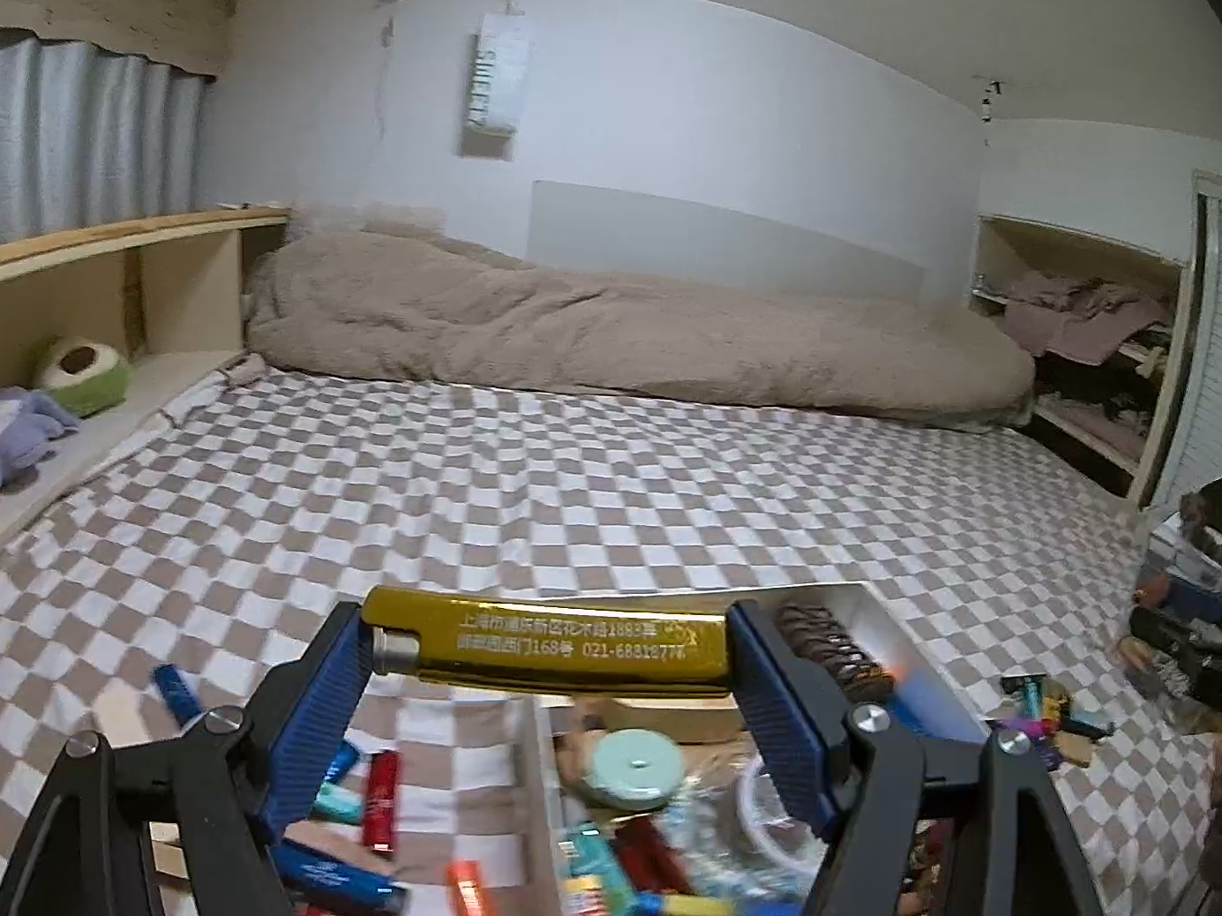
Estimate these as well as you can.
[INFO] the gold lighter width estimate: 1.7 centimetres
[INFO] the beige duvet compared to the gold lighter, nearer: the gold lighter
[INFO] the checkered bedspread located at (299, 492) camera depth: 59.7 centimetres
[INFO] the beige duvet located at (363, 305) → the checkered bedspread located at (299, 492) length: 47.8 centimetres
